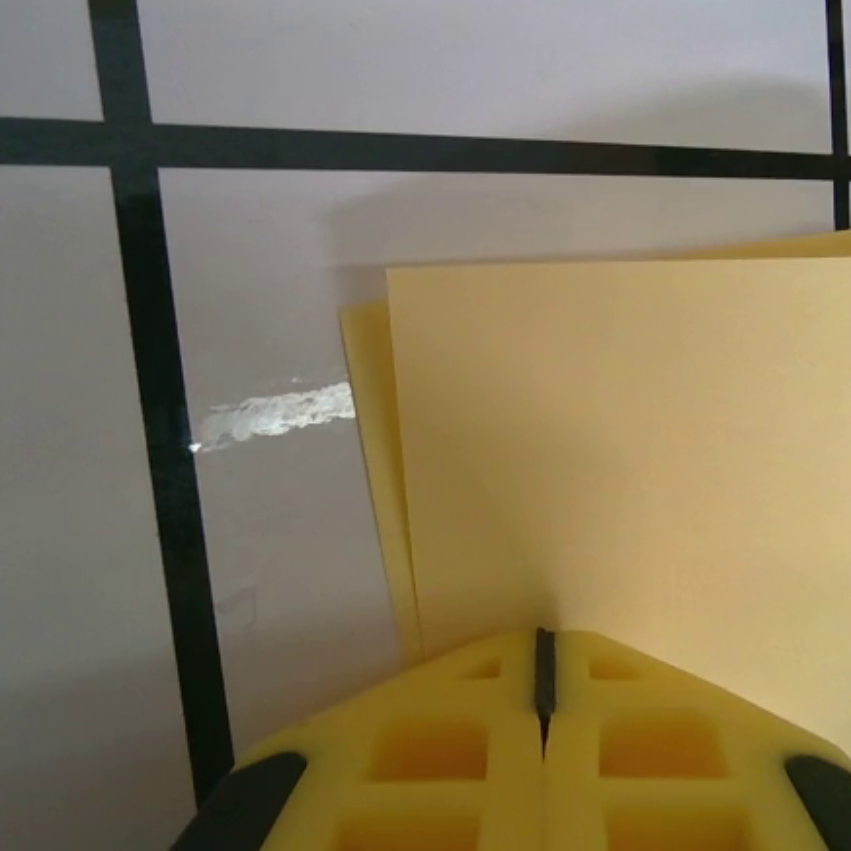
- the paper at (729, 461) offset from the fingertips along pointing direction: 13mm
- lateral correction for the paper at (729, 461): right
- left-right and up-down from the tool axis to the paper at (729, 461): right: 23mm and up: 21mm
